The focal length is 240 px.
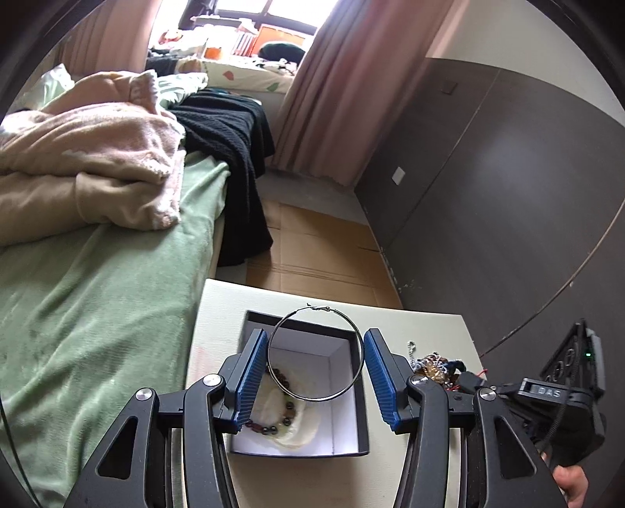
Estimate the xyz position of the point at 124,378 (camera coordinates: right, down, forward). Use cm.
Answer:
(-17.6, 9.8, 15.3)

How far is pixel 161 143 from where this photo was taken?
1.026 feet

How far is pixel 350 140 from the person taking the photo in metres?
1.35

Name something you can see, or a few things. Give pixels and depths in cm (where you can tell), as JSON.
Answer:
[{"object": "black box", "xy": [358, 391], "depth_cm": 18.1}, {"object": "hoop earring", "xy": [315, 354]}]

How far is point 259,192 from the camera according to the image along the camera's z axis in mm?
1264

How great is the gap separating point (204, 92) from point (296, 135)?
63.4 cm

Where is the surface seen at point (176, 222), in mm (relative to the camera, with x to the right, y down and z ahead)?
(-202, -71, 305)

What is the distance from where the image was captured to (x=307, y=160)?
56.92 inches

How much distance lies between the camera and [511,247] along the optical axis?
0.57 meters

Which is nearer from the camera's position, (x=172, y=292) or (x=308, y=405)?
(x=308, y=405)

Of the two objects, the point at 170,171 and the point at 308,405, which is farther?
the point at 170,171

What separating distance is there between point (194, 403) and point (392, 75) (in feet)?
5.26

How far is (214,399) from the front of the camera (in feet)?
0.22

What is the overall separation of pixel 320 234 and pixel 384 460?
1.08 metres

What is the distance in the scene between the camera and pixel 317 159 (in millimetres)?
1436

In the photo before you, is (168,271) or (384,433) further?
(168,271)

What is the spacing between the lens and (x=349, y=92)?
1.11m

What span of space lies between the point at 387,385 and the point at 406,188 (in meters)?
1.25
